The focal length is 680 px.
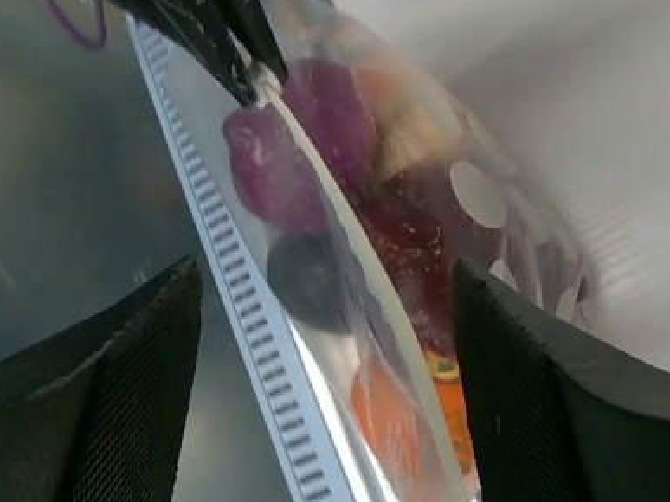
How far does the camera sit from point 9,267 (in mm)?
551

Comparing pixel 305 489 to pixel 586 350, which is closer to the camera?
pixel 586 350

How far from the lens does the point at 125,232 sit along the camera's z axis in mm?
506

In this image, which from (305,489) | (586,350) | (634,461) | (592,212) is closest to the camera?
(634,461)

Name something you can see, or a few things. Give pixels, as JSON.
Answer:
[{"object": "bag", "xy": [373, 238]}]

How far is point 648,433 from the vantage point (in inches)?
2.50

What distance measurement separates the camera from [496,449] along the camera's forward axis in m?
0.115

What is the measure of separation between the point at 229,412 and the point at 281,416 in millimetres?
39

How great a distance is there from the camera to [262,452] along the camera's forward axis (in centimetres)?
45.0

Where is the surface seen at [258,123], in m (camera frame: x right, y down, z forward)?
(-0.027, -0.045, 0.236)

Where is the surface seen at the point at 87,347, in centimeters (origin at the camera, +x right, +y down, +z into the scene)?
(-3.4, 1.3, 9.3)

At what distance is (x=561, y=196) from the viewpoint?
0.385 m

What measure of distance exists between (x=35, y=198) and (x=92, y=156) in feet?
0.212

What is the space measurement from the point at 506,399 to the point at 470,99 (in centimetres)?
32.6

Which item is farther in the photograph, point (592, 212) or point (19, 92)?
point (19, 92)

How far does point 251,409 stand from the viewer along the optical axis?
0.455 metres

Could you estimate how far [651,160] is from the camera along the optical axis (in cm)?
36.7

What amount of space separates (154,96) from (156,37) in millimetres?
47
